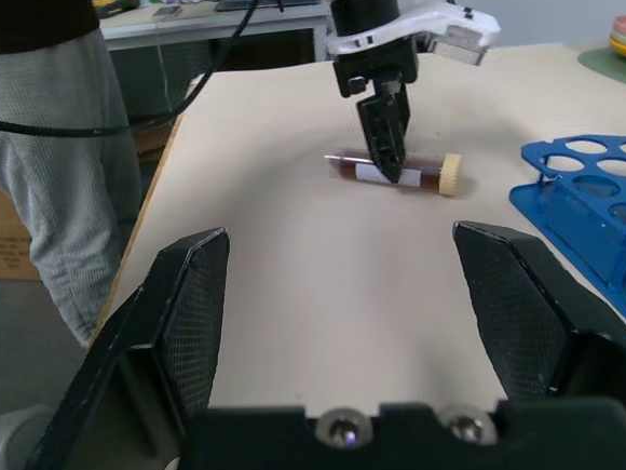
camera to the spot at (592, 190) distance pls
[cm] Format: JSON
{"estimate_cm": 27.3}
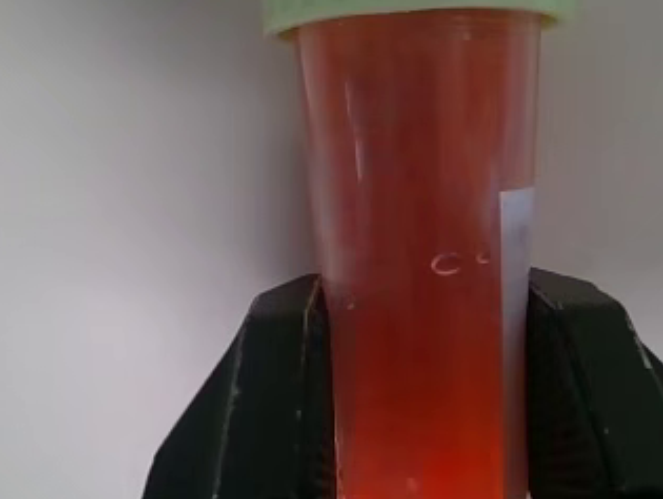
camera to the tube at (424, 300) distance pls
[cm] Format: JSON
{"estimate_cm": 8.3}
